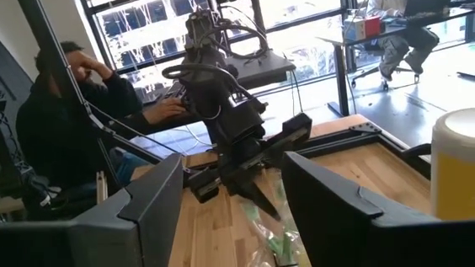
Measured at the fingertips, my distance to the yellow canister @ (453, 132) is 35.0 centimeters.
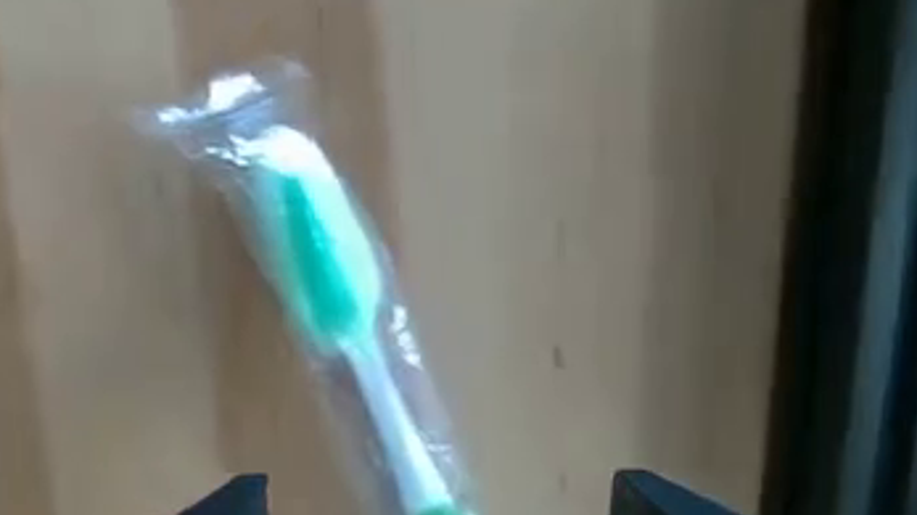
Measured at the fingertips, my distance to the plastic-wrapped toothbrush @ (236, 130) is 6.0 centimeters.
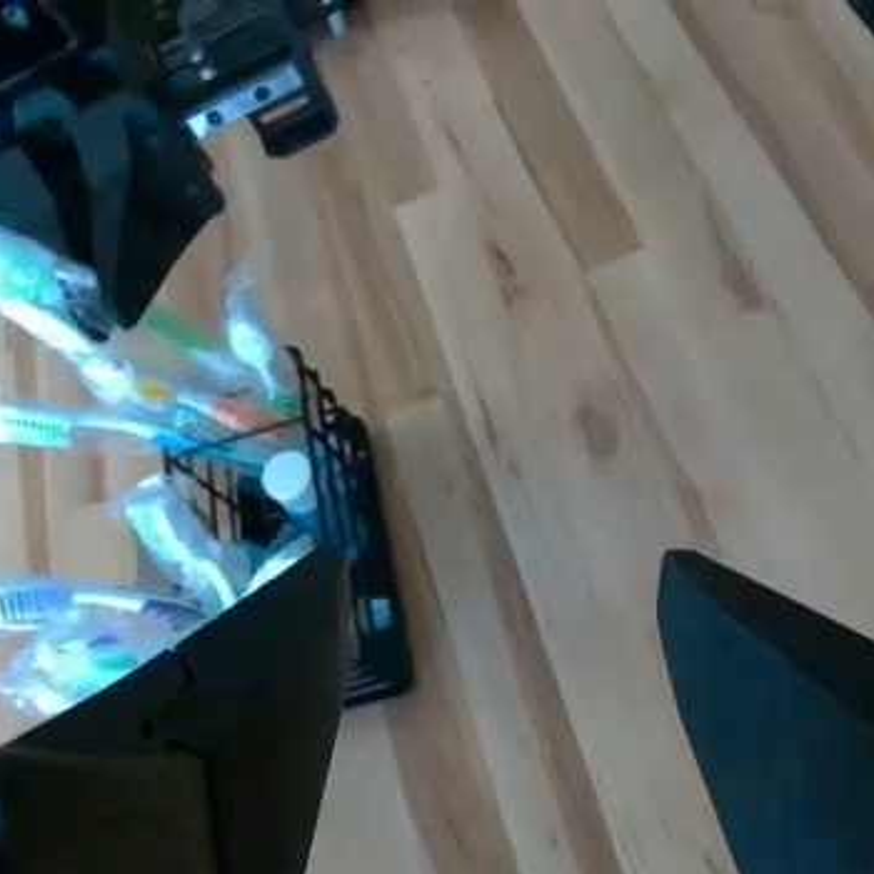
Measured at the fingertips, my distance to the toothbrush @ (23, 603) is 21.2 centimeters.
